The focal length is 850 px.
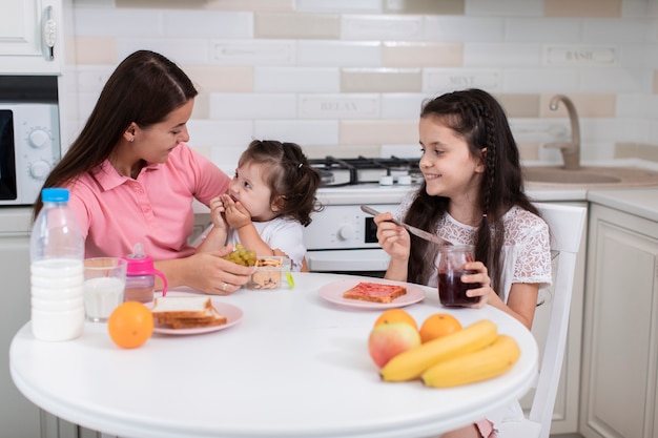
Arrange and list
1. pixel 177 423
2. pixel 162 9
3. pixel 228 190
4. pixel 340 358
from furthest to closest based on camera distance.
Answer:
1. pixel 162 9
2. pixel 228 190
3. pixel 340 358
4. pixel 177 423

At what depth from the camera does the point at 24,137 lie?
98.8 inches

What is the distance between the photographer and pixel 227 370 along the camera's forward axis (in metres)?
1.31

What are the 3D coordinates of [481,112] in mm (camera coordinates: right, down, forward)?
(365, -254, 2033)

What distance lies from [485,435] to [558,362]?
0.25m

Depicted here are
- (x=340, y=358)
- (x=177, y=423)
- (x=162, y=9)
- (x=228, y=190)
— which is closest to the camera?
(x=177, y=423)

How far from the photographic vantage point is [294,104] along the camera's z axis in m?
3.11

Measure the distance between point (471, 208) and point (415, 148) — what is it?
1.11 metres

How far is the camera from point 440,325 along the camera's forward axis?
1381 millimetres

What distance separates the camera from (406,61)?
3.18 metres

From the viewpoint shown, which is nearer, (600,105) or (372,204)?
(372,204)

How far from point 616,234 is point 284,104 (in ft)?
4.08

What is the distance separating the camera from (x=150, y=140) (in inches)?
80.4

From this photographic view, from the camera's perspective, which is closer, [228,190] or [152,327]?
[152,327]

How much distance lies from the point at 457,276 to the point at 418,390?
45cm

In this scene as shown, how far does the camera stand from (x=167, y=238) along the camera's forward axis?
220 cm

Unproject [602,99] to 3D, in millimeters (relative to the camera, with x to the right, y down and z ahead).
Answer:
(1076, -471, 3346)

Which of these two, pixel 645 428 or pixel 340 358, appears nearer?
pixel 340 358

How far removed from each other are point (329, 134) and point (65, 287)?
1.83 meters

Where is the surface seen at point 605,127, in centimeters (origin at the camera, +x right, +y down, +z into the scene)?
(110, -36, 337)

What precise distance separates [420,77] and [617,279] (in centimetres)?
106

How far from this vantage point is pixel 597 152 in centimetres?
338

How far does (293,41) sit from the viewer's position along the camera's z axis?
3.08 meters
